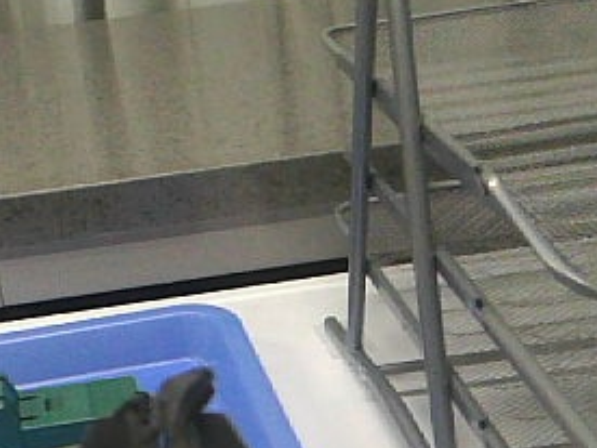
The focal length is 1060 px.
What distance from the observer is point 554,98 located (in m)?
0.615

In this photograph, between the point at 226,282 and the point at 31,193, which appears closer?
the point at 31,193

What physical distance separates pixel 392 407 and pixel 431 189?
122 mm

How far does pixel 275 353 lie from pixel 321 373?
0.039m

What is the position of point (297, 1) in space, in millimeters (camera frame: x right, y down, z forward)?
(-2, -264, 1275)

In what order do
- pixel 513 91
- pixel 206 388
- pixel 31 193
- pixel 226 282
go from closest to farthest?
pixel 206 388
pixel 513 91
pixel 31 193
pixel 226 282

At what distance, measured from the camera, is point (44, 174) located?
0.753 meters

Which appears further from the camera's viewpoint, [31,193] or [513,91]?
[31,193]

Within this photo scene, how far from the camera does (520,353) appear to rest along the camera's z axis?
0.405 m

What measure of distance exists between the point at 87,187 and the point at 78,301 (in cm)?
9.2

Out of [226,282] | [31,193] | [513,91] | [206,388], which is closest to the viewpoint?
[206,388]

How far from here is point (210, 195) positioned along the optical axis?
0.749 metres

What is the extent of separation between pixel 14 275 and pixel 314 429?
0.873ft

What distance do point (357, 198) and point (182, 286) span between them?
8.78 inches

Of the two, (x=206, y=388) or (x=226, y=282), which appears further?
(x=226, y=282)

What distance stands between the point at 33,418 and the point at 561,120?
319mm

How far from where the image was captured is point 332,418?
0.613m

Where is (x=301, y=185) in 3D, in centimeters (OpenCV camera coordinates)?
(0.2, -2.8, 76.0)

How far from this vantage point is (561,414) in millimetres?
370

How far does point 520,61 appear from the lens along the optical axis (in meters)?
0.682

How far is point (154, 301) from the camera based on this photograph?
2.515 ft

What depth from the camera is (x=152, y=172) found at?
742 mm

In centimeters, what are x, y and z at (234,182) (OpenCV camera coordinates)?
(-4.5, -2.9, 74.8)
